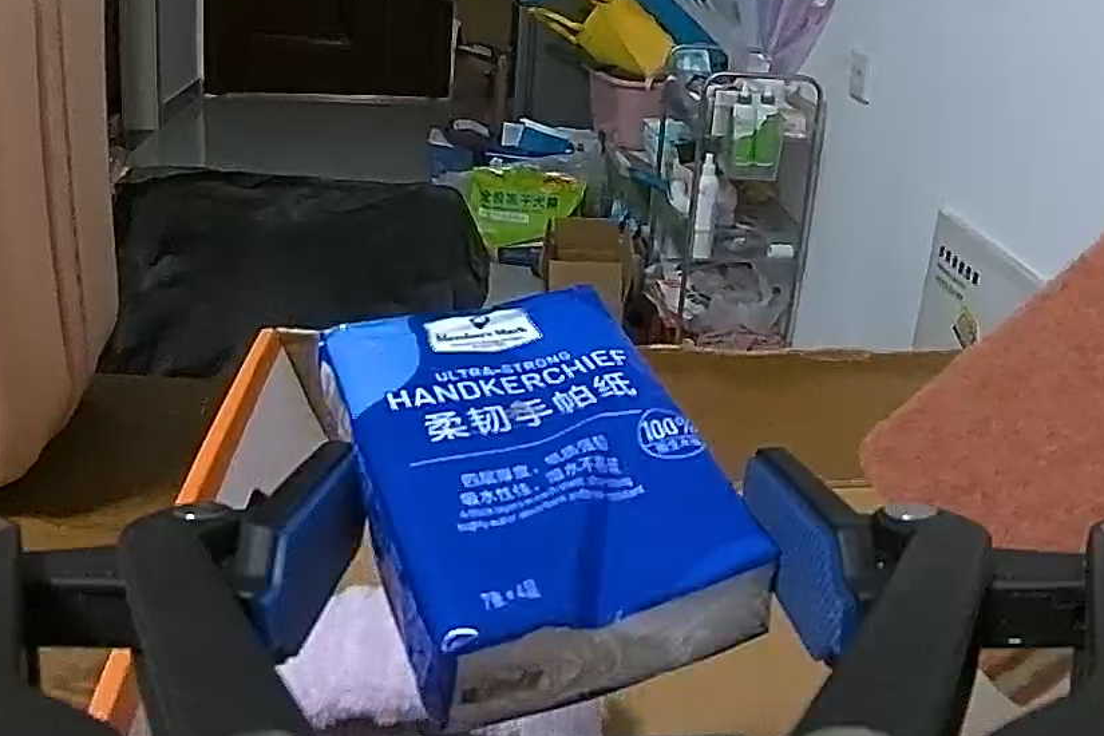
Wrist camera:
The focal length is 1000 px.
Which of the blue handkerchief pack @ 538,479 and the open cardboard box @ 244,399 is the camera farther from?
The open cardboard box.
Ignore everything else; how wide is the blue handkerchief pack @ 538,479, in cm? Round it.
About 5 centimetres.
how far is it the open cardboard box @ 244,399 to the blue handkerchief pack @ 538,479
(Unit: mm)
About 222 millimetres.
